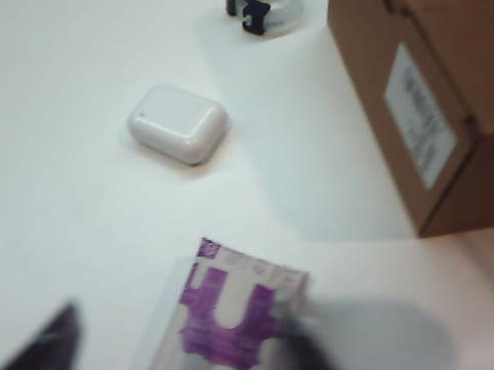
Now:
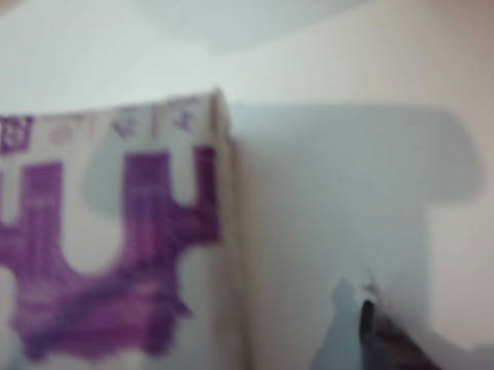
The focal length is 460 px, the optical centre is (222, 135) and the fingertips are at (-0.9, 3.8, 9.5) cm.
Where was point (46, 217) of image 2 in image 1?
[212, 293]
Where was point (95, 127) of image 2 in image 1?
[246, 264]
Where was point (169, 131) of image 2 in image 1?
[278, 278]
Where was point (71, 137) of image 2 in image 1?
[235, 263]
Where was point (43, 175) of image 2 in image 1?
[217, 274]
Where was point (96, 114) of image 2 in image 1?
[248, 258]
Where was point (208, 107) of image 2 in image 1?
[301, 279]
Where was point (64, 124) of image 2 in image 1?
[233, 255]
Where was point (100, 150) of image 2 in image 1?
[244, 277]
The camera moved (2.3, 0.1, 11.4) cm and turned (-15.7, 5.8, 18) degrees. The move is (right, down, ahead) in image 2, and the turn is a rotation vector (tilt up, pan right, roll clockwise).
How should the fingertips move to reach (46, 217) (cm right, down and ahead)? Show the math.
Same point in image 1: (212, 293)
Lens distortion: small
Corrected for the turn = (212, 293) rotated by (15.7, -5.8, -18) degrees = (195, 166)
Parallax in x = 195 - 46 = 149 px
Pixels from centre = 195 - 222 = -27 px
Depth = (focal length · move right - pixels from centre · move ahead) / parallax = (460 · 2.3 - (-27) · 11.4) / 149 = (1058 - (-307.8)) / 149 = 1365.8 / 149 = 9.2 cm
Right of the camera = (x - centre x) · depth / focal length = (46 - 222) · 9.2 / 460 = -3.5 cm
Down from the camera = (y - centre y) · depth / focal length = (217 - 135) · 9.2 / 460 = 1.6 cm
From the fingertips = (right, down, depth) - fingertips = (-3.5, 1.6, 9.2) - (-0.9, 3.8, 9.5) = (-2.6, -2.2, -0.3) cm
Between the fingers? no
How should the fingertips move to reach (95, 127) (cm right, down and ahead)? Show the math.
Same point in image 1: (246, 264)
Lens distortion: small
Corrected for the turn = (246, 264) rotated by (15.7, -5.8, -18) degrees = (218, 130)
Parallax in x = 218 - 95 = 123 px
Pixels from centre = 218 - 222 = -4 px
Depth = (focal length · move right - pixels from centre · move ahead) / parallax = (460 · 2.3 - (-4) · 11.4) / 123 = (1058 - (-45.6)) / 123 = 1103.6 / 123 = 9.0 cm
Right of the camera = (x - centre x) · depth / focal length = (95 - 222) · 9.0 / 460 = -2.5 cm
Down from the camera = (y - centre y) · depth / focal length = (127 - 135) · 9.0 / 460 = -0.2 cm
From the fingertips = (right, down, depth) - fingertips = (-2.5, -0.2, 9.0) - (-0.9, 3.8, 9.5) = (-1.6, -4.0, -0.5) cm
Between the fingers? no
